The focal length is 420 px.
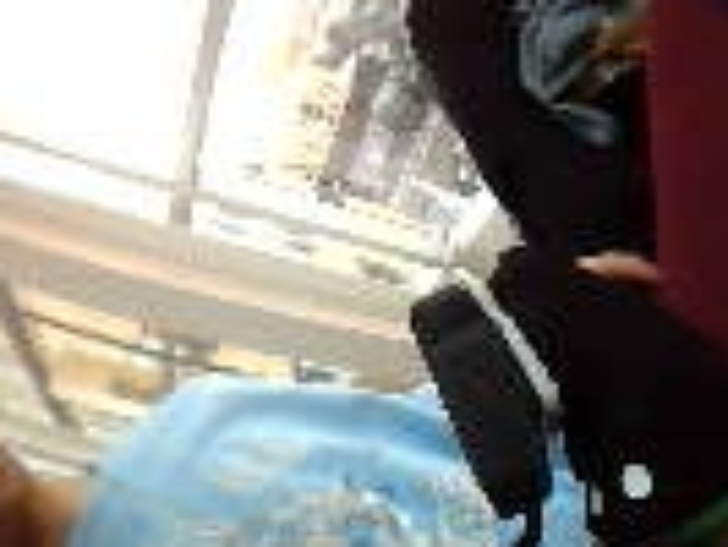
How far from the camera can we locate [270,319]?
49.61 inches

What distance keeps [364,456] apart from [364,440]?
19 millimetres

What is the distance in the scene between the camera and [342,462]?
0.330 meters

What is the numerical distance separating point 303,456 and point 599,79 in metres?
0.559

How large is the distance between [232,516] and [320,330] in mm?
1021

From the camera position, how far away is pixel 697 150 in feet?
0.688

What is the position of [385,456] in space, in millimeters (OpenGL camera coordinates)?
(17, -150, -331)

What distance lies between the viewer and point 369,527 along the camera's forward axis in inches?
10.80

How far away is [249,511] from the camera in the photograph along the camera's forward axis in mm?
288

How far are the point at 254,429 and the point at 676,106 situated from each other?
419 mm

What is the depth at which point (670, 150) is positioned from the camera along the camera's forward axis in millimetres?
232

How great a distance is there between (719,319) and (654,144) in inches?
5.27

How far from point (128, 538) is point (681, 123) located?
48.7cm

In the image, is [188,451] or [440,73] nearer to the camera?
[188,451]

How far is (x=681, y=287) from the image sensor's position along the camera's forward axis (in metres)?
0.216

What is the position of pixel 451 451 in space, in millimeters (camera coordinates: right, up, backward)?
(71, -149, -336)

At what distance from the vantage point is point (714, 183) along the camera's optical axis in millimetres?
197

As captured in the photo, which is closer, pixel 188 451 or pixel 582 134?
pixel 188 451

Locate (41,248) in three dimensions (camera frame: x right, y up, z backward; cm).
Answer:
(-96.9, 5.4, -108.5)

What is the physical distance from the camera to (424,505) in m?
0.287
